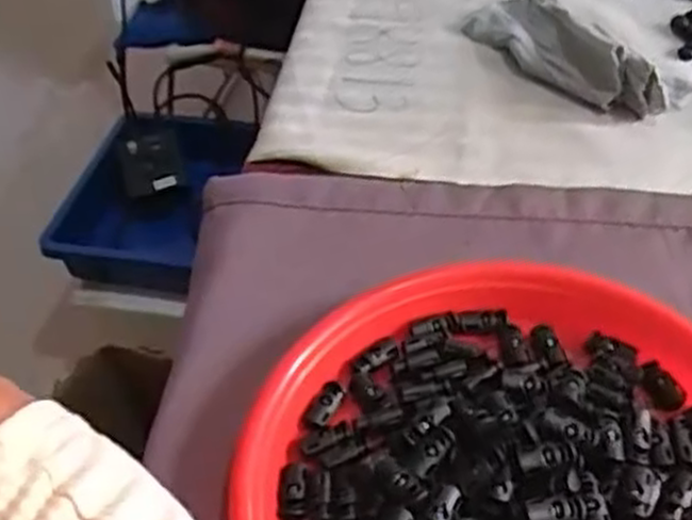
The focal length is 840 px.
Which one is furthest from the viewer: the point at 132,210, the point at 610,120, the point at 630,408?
the point at 132,210

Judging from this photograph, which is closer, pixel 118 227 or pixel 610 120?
pixel 610 120

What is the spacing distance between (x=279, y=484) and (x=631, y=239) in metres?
0.26

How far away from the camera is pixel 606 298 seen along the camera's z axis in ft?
1.50

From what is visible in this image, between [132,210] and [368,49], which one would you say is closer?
[368,49]

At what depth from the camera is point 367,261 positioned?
1.755ft

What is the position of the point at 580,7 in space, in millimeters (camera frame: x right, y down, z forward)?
(196, -210, 702)

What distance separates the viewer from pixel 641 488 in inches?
15.13

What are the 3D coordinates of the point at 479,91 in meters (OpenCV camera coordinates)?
(0.101, -0.128, 0.637)

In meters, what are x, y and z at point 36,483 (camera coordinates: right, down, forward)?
(-0.101, 0.073, 0.278)

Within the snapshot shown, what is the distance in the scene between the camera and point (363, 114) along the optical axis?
0.63m

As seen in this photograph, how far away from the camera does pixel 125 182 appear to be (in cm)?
102.6

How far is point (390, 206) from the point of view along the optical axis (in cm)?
55.7

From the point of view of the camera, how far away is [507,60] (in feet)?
2.16

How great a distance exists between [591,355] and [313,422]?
0.16 meters

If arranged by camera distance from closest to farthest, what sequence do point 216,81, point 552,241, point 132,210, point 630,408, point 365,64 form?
point 630,408
point 552,241
point 365,64
point 132,210
point 216,81

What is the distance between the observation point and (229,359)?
50.2 cm

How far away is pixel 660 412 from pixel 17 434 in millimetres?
306

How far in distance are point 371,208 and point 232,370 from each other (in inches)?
5.61

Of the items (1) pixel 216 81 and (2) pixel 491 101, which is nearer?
(2) pixel 491 101

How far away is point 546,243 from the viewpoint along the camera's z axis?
1.726ft

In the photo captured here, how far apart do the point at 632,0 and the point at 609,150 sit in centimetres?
20.1

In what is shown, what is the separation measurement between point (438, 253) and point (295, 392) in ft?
0.48
